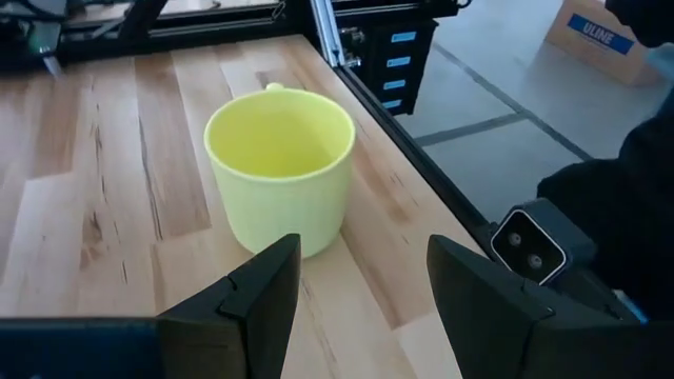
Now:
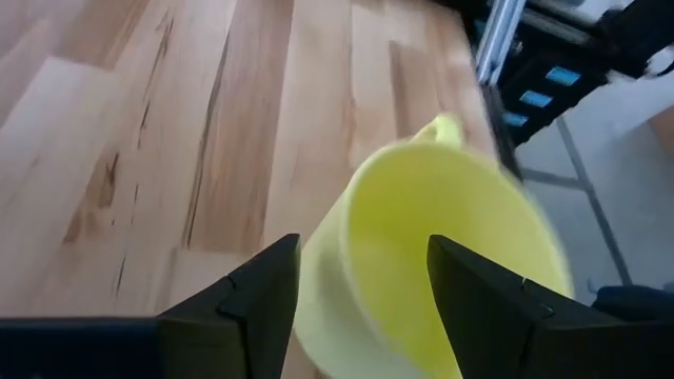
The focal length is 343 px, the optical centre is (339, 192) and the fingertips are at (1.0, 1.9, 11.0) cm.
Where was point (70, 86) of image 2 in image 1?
[46, 191]
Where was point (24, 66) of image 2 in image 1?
[13, 192]
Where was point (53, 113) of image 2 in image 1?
[42, 208]
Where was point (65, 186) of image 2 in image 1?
[68, 241]
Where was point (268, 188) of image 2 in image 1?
[202, 190]
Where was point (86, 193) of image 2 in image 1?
[83, 240]
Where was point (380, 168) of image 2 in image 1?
[223, 122]
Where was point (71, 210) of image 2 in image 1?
[77, 252]
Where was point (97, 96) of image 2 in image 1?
[67, 188]
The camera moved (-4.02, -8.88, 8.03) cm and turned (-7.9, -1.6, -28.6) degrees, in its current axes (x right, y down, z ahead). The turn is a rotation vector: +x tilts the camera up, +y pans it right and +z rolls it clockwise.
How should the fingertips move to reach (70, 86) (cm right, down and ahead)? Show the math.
Match in image 1: (46, 191)
Lens distortion: small
Without the rotation = (46, 191) rotated by (7.9, 1.6, 28.6) degrees = (99, 5)
Parallax in y = 5 − 86 = -81 px
Pixels from centre = 5 − 192 = -187 px
Depth = (focal length × move down − pixels from centre × move ahead) / parallax = (343 × (-8.88) − (-187) × 8.03) / (-81) = (-3045.84 − (-1501.61)) / (-81) = -1544.23 / (-81) = 19.1 cm
Right of the camera ≈ -15.3 cm
Down from the camera ≈ -6.0 cm
From the fingertips = (right, down, depth) − fingertips = (-15.3, -6.0, 19.1) − (1.0, 1.9, 11.0) = (-16.3, -7.9, 8.1) cm
If I closed now, would that point be between the fingertips? no
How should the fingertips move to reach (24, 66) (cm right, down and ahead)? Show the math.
Match in image 1: (13, 192)
Lens distortion: small
Without the rotation = (13, 192) rotated by (7.9, 1.6, 28.6) degrees = (69, -10)
Parallax in y = -10 − 66 = -76 px
Pixels from centre = -10 − 192 = -202 px
Depth = (focal length × move down − pixels from centre × move ahead) / parallax = (343 × (-8.88) − (-202) × 8.03) / (-76) = (-3045.84 − (-1622.06)) / (-76) = -1423.78 / (-76) = 18.7 cm
Right of the camera ≈ -17.4 cm
Down from the camera ≈ -7.0 cm
From the fingertips = (right, down, depth) − fingertips = (-17.4, -7.0, 18.7) − (1.0, 1.9, 11.0) = (-18.4, -8.9, 7.7) cm
If I closed now, would that point be between the fingertips? no
